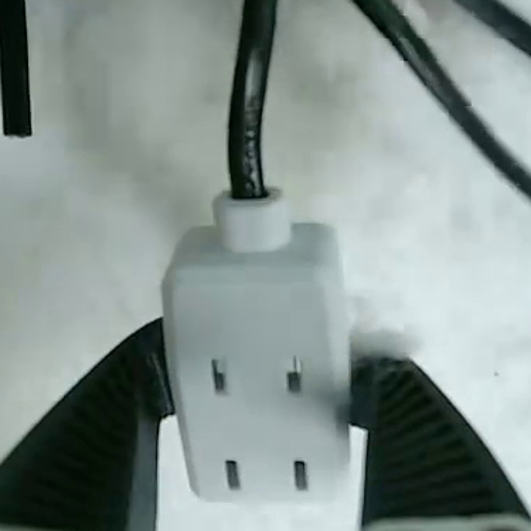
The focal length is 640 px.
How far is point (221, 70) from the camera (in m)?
0.14
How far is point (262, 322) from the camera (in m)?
0.11
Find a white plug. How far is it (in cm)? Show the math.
Position in the image: (257, 329)
Endpoints: (166, 351), (347, 342)
Apparent size = sqrt((347 - 166)^2 + (351 - 342)^2) = 181 px
Real size: about 3.2 cm
Depth = focal length * real size / apparent size = 640 * 3.2 / 181 = 11.3 cm
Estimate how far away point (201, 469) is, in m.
0.12
